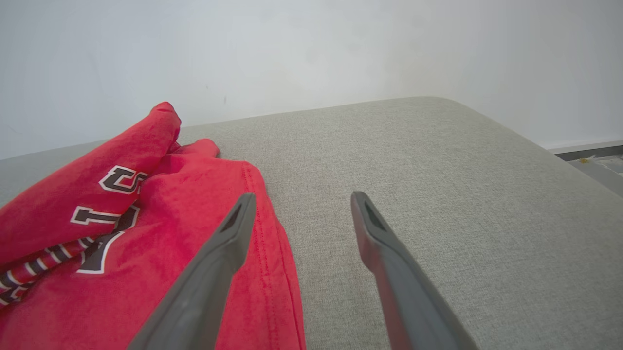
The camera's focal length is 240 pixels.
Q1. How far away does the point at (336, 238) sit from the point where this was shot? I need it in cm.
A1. about 19.2cm

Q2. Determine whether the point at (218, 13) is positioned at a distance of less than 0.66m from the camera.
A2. yes

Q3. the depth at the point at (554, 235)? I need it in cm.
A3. about 17.4cm

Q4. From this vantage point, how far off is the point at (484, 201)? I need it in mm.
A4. about 208mm

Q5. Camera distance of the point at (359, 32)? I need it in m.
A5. about 0.516m

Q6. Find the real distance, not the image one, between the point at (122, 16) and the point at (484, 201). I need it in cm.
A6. about 71.1cm

